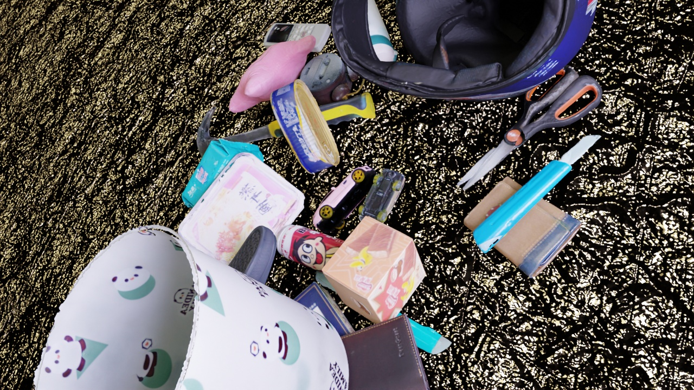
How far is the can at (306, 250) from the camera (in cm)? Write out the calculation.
Edge pixels: (276, 236), (332, 255)
Real size across the view ≈ 8.6 cm
Apparent size = √((332 - 276)² + (255 - 236)²) = 59 px
Focal length ≈ 500 px
Depth = focal length × real size / apparent size = 500 × 8.6 / 59 = 72.9 cm
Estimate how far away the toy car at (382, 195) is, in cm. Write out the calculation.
Edge pixels: (386, 168), (361, 220)
Real size across the view ≈ 8.4 cm
Apparent size = √((386 - 361)² + (220 - 168)²) = 58 px
Depth = focal length × real size / apparent size = 500 × 8.4 / 58 = 72.4 cm
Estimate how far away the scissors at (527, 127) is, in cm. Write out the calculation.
Edge pixels: (457, 184), (602, 91)
Real size across the view ≈ 23.3 cm
Apparent size = √((602 - 457)² + (184 - 91)²) = 172 px
Depth = focal length × real size / apparent size = 500 × 23.3 / 172 = 67.7 cm
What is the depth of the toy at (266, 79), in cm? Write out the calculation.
Edge pixels: (232, 111), (311, 35)
Real size across the view ≈ 20.1 cm
Apparent size = √((311 - 232)² + (111 - 35)²) = 110 px
Depth = focal length × real size / apparent size = 500 × 20.1 / 110 = 91.4 cm
